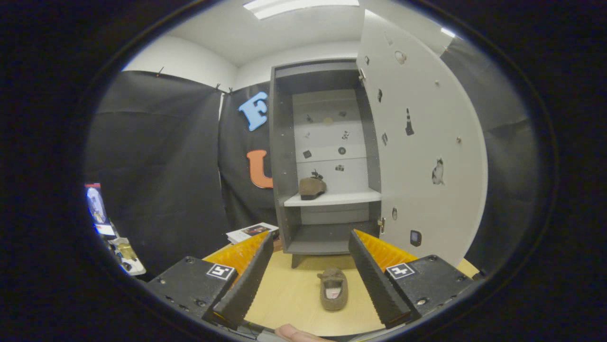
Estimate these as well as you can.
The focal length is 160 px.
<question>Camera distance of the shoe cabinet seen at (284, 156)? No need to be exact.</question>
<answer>60cm</answer>
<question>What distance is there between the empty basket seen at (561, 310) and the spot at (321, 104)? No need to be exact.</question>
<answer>empty basket not found</answer>
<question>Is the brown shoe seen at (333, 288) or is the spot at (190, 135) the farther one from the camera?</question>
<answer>the spot at (190, 135)</answer>
